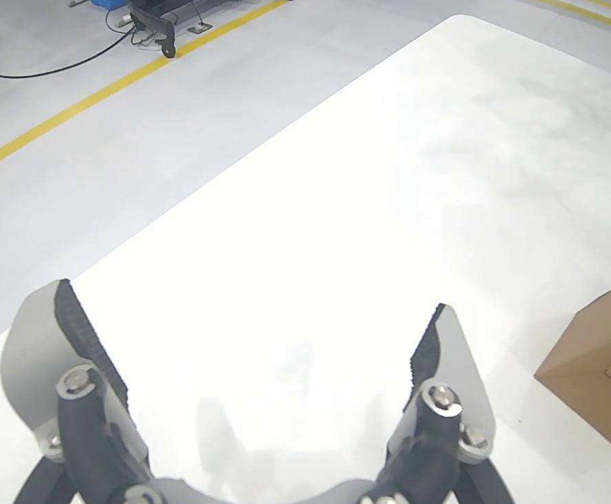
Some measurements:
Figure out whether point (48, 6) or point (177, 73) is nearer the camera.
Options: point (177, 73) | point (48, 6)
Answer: point (177, 73)
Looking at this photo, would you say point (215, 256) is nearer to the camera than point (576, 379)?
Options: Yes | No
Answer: No
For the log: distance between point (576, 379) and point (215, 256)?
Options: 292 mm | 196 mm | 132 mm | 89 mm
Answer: 292 mm
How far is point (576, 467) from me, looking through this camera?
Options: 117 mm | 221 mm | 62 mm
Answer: 221 mm
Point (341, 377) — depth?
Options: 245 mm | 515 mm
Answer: 245 mm
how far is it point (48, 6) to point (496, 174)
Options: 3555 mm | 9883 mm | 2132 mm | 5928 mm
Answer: 3555 mm
